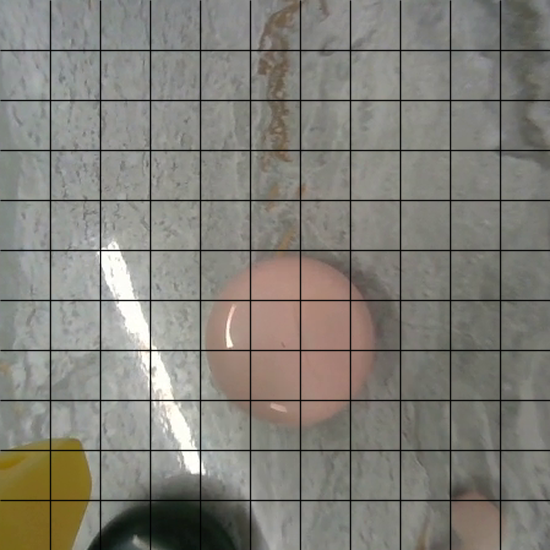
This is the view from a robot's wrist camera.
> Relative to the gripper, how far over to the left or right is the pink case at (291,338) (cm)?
0.8 cm to the left
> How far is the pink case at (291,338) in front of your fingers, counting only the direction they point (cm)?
approximately 4.3 cm
